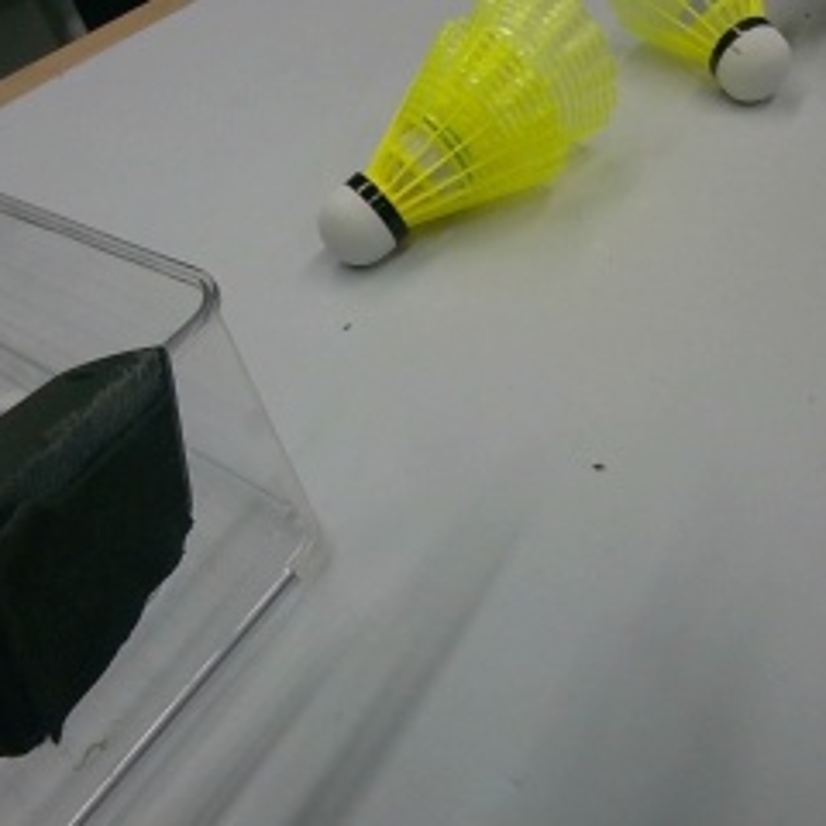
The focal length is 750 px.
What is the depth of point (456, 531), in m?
0.182
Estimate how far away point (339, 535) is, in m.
0.185
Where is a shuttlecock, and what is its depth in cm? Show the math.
Location: (511, 94)
Edges: (413, 88), (522, 188)
Span in the image = √((522 − 413)² + (188 − 88)²) = 148 px
Physical span ≈ 4.9 cm
Distance = focal length × physical span / span in the image = 750 × 4.9 / 148 = 24.8 cm
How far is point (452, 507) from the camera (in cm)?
18.7
